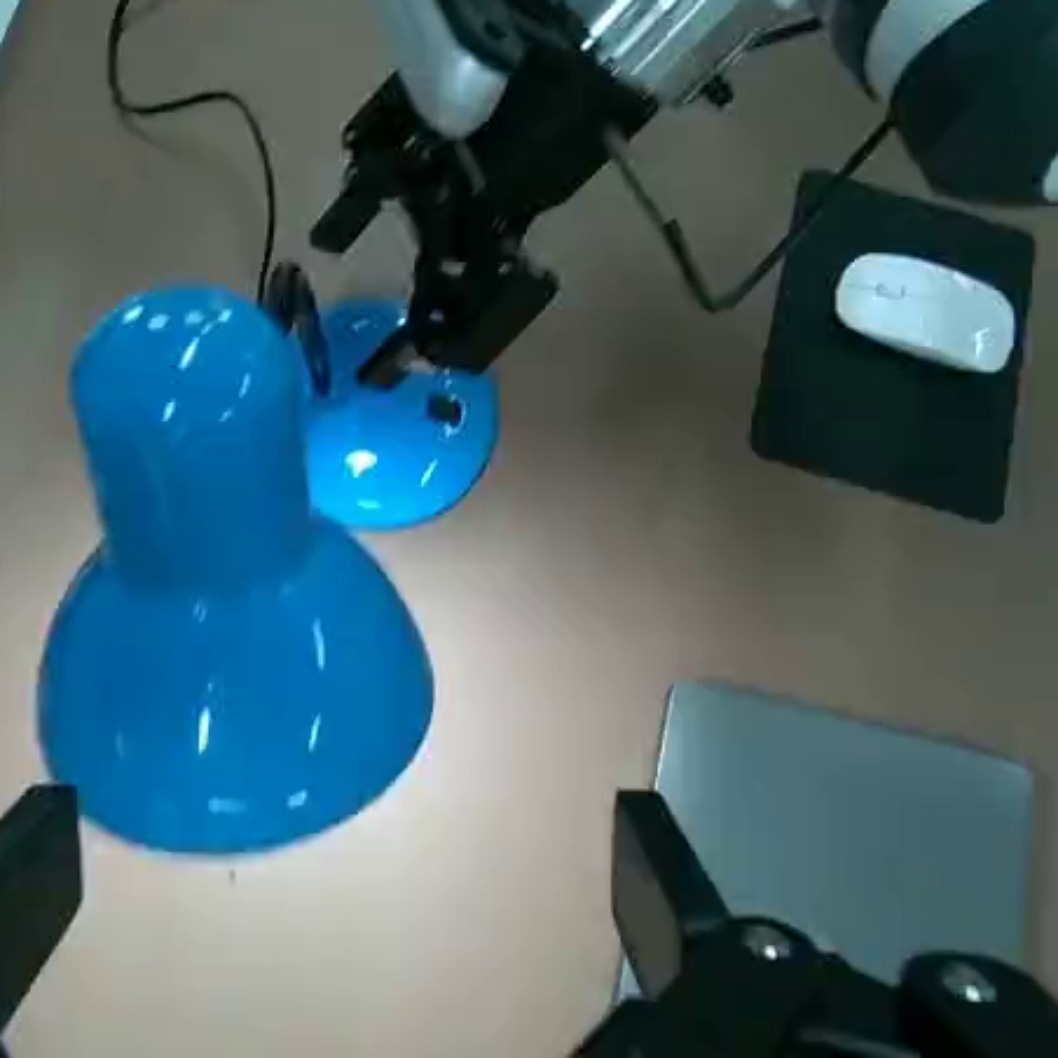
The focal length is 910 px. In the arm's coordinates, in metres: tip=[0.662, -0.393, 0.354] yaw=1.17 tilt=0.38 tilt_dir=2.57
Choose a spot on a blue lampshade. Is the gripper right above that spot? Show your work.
Blue lampshade: pixel (237, 689)
Spot straight below the gripper: (352, 782)
Offset right in the image ≈ -0.028 m
Offset up in the image ≈ 0.022 m
Image right, in the arm's axes = (cos(yaw), sin(yaw)) = (cos(1.17), sin(1.17)) = (0.390, 0.921)
Image up, in the arm's axes = (-sin(yaw), cos(yaw)) = (-0.921, 0.390)
Move = offset right × image right + offset up × image up = -0.028 × (0.390, 0.921) + 0.022 × (-0.921, 0.390) = (-0.031, -0.017) m
Goal = tip + move = (0.662, -0.393) + (-0.031, -0.017) = (0.631, -0.410) m
Distance to move = √((-0.031)² + (-0.017)²) = 0.035 m
Lined up (within 0.02 m)? 0.035 ≥ 0.02, so no
